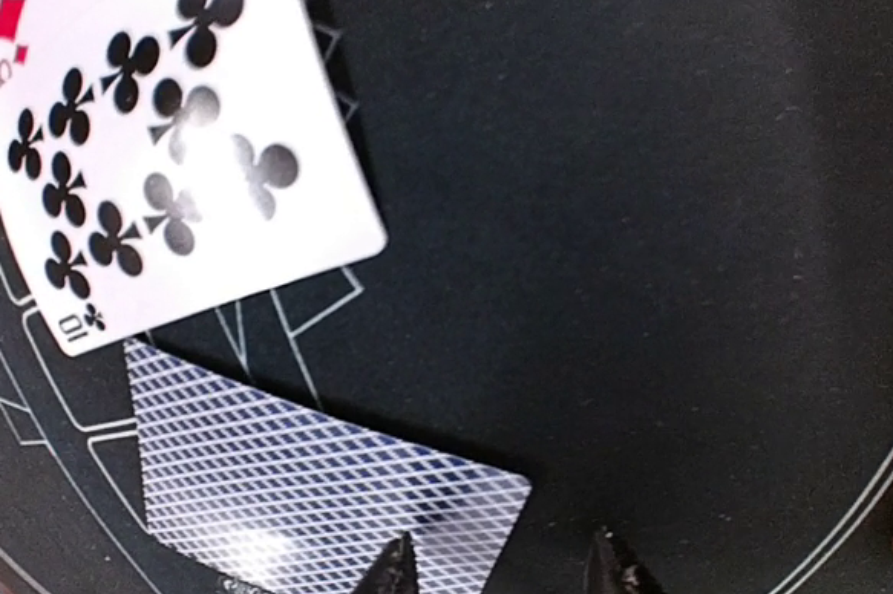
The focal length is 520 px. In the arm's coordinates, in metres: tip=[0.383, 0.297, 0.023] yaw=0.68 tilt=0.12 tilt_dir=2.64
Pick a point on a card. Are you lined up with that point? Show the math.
Card: at (181, 179)
Spot straight below the gripper: (506, 547)
Offset right in the picture ~ -0.053 m
Offset up in the picture ~ 0.075 m
Picture right, in the arm's axes = (cos(yaw), sin(yaw)) = (cos(0.68), sin(0.68)) = (0.778, 0.629)
Picture up, in the arm's axes = (-sin(yaw), cos(yaw)) = (-0.629, 0.778)
Move = offset right * picture right + offset up * picture up = -0.053 * (0.778, 0.629) + 0.075 * (-0.629, 0.778) = (-0.088, 0.025) m
Target = tip + move = (0.383, 0.297) + (-0.088, 0.025) = (0.295, 0.322) m
Distance to move = sqrt((-0.088)**2 + 0.025**2) = 0.091 m
Lined up (within 0.02 m)? 0.091 >= 0.02, so no
